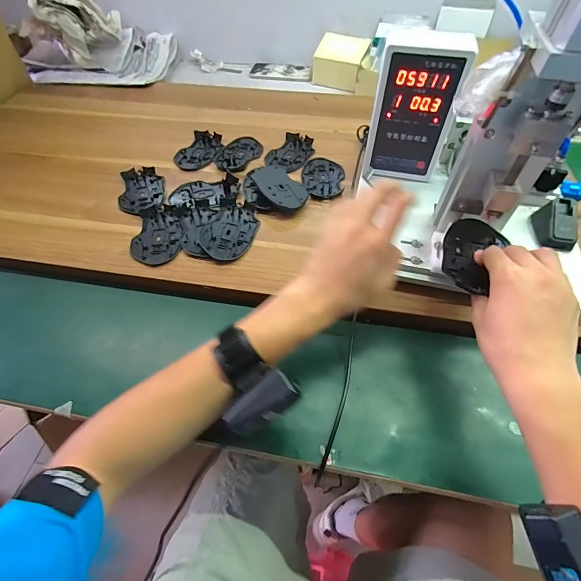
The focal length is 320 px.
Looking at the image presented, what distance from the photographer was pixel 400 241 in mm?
429

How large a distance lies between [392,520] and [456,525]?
6.11 inches

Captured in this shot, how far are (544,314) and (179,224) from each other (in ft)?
1.508

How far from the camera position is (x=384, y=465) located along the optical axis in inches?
12.96

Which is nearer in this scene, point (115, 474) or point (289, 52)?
point (115, 474)

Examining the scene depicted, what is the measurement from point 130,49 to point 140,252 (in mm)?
792

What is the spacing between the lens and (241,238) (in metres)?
0.478

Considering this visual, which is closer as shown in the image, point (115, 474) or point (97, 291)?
point (115, 474)

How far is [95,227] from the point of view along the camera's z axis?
1.627ft

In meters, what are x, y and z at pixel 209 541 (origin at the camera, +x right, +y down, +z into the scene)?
(-0.099, 0.309, 0.398)

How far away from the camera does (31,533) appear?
0.701 ft

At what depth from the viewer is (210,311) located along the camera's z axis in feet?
1.651

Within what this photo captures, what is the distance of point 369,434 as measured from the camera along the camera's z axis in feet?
1.137

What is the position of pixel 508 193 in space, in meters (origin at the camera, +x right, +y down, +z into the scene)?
(0.222, -0.099, 0.330)

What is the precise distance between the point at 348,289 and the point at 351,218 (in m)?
0.070

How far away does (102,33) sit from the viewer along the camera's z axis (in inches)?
33.40

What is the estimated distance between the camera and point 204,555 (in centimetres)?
38.9

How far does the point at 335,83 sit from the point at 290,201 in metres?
0.506

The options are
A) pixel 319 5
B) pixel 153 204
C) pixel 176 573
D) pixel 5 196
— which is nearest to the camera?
pixel 176 573

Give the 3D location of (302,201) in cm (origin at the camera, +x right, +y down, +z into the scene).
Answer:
(1.9, -13.9, 50.7)

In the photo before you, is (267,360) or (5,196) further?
(5,196)

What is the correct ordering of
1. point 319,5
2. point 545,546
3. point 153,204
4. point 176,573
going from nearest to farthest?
point 545,546 → point 176,573 → point 153,204 → point 319,5

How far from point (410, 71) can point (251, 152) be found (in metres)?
0.309
